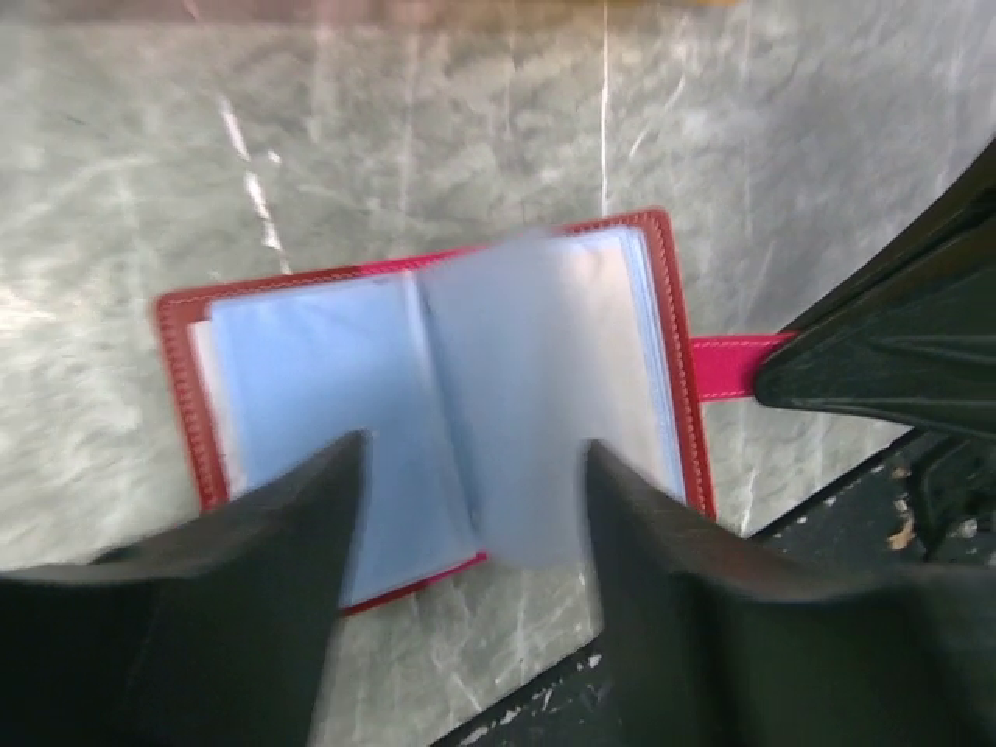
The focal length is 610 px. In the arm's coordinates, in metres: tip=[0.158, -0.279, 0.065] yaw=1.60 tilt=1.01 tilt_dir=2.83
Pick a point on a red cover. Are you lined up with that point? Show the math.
Red cover: pixel (181, 310)
Going straight down, the gripper lands at: (410, 439)
Offset right in the picture ≈ -0.065 m
Offset up in the picture ≈ 0.037 m
Picture right, in the arm's axes = (cos(yaw), sin(yaw)) = (cos(1.60), sin(1.60)) = (-0.029, 1.000)
Picture up, in the arm's axes = (-sin(yaw), cos(yaw)) = (-1.000, -0.029)
Move = offset right * picture right + offset up * picture up = -0.065 * (-0.029, 1.000) + 0.037 * (-1.000, -0.029) = (-0.035, -0.066) m
Goal = tip + move = (0.158, -0.279) + (-0.035, -0.066) = (0.123, -0.345) m
Length of the move = sqrt((-0.035)^2 + (-0.066)^2) = 0.075 m
Lined up (within 0.02 m)? 0.075 >= 0.02, so no
